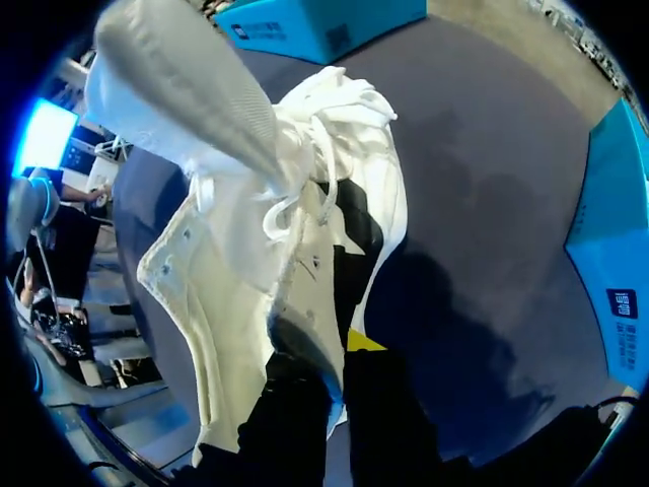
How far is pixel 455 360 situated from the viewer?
0.555ft

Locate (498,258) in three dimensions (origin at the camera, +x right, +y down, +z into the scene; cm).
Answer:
(15.9, 0.9, 16.9)

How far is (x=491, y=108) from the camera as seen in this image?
7.01 inches

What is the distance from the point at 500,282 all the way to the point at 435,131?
175 millimetres

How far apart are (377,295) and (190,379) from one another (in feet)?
1.132

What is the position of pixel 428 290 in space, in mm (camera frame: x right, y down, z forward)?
(84, 38, 184)

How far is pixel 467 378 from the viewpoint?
0.162m

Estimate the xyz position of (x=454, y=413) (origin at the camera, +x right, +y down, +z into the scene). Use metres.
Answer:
(0.130, 0.183, 0.159)

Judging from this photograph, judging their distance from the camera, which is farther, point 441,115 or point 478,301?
point 441,115

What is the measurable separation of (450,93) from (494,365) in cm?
32.7

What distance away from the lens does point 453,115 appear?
191mm

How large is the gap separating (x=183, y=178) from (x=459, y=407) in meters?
0.521

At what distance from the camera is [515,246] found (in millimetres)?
164

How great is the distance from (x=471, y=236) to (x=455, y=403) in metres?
0.180

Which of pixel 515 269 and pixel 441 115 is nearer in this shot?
pixel 515 269

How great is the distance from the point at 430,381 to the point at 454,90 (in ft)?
1.147

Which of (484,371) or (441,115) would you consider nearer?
(484,371)

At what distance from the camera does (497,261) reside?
169mm

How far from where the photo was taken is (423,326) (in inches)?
7.16

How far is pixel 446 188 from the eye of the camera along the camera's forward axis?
0.618 ft

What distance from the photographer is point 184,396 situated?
25.1 centimetres
